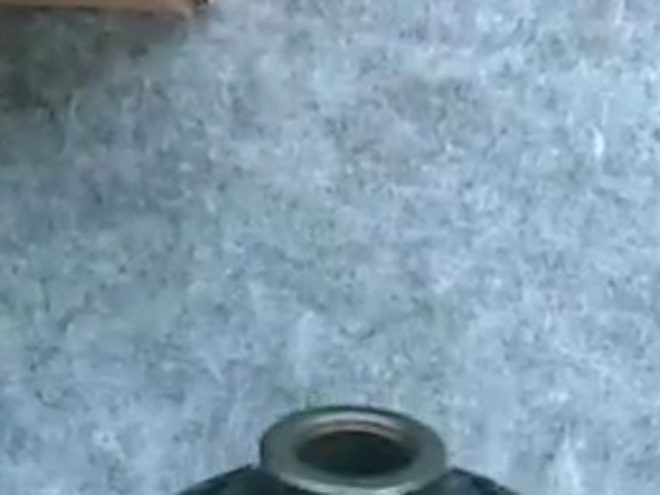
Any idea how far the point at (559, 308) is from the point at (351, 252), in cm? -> Going straight from the point at (559, 308) to the point at (351, 252) covers 3.3 centimetres.
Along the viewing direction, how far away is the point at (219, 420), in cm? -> In camera coordinates, the point at (219, 420) has a depth of 17.6 centimetres.
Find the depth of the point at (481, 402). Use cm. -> From the viewpoint of this photo, the point at (481, 402) is 16.9 centimetres away.
